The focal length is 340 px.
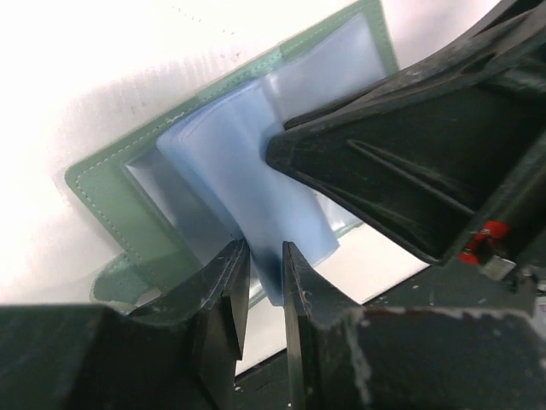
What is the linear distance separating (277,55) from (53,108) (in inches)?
3.56

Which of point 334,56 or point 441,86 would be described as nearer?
point 441,86

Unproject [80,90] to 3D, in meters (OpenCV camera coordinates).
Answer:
(-0.068, -0.040, 0.119)

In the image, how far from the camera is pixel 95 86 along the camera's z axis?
0.121 metres

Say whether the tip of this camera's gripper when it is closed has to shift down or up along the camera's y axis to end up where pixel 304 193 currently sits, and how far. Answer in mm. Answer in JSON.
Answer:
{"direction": "up", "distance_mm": 21}

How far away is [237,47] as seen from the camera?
139 millimetres

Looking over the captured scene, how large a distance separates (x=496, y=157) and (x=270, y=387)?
0.176 metres

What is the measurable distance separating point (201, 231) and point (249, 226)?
22 mm

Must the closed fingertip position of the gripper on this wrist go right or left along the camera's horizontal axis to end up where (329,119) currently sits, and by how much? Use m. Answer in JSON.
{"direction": "right", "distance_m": 0.026}

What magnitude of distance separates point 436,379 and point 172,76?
132 mm

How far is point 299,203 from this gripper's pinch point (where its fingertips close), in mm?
27

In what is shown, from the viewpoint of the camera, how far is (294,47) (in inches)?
5.87

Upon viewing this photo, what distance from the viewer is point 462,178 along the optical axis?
0.347ft

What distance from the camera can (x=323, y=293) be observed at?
84 millimetres

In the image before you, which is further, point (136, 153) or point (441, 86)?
point (136, 153)

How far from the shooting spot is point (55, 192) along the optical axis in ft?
0.408

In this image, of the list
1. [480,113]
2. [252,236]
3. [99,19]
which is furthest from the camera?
[252,236]

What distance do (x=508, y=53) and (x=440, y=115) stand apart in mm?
22

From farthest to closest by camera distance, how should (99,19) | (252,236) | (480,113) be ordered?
(252,236)
(99,19)
(480,113)

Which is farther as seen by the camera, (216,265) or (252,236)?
(252,236)

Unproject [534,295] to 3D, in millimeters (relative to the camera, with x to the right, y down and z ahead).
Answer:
(261, 90, 320)

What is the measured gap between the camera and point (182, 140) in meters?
0.130

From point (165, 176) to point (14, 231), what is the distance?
0.188 ft

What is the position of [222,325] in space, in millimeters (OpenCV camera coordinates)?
(-11, 29, 79)

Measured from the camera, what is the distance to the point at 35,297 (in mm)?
131

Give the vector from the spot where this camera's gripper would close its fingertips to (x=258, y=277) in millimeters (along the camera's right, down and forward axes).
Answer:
(-1, 19, 15)

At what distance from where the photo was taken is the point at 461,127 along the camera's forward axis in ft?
0.325
